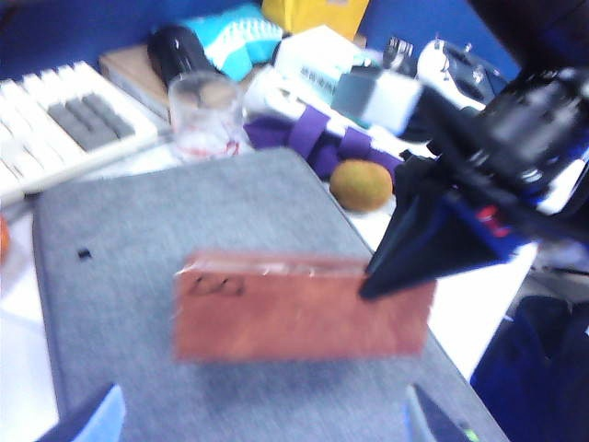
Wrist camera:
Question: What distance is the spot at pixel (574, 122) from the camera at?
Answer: 21.4 centimetres.

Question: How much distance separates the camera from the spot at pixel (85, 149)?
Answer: Estimated at 42.2 centimetres.

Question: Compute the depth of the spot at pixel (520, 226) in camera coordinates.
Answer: It's 20.5 centimetres away.

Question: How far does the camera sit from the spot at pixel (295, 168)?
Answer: I'd say 46.0 centimetres.

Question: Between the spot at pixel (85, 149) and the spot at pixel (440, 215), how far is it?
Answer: Estimated: 35.9 centimetres.

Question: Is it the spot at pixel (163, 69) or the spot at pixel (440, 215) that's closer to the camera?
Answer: The spot at pixel (440, 215) is nearer the lens.

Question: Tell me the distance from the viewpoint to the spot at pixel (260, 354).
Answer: It's 25.3 centimetres away.

